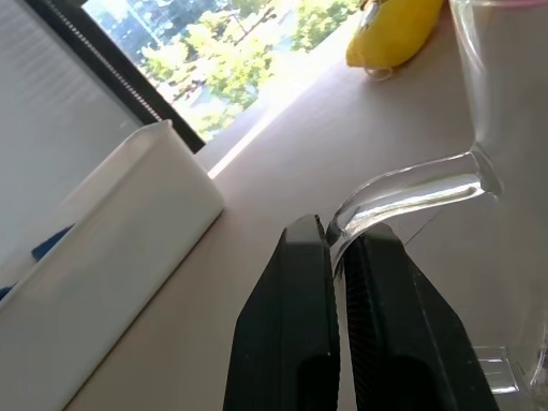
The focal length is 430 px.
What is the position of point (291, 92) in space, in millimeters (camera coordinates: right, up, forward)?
(22, 143, 533)

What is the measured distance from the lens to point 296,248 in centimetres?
7.8

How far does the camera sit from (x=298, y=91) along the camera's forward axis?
50.7cm

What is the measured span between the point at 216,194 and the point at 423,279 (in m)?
0.33

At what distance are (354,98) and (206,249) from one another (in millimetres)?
190

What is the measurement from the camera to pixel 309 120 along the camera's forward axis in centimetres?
41.6

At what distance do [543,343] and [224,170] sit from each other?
1.285 feet

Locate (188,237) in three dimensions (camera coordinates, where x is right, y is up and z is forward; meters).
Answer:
(-0.073, -0.027, 0.368)

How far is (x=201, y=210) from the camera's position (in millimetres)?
377

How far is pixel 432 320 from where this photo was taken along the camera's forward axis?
0.07m

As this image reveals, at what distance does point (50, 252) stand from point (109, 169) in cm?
11.5

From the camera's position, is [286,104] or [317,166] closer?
[317,166]

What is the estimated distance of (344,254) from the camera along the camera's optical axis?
0.08 meters

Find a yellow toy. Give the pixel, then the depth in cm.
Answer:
(400,18), 35.0 cm

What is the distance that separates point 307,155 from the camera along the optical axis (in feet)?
1.20

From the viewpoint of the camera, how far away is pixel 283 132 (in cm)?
43.8

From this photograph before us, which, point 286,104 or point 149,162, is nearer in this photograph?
point 149,162

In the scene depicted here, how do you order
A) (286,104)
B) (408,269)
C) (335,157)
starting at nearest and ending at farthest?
(408,269) → (335,157) → (286,104)
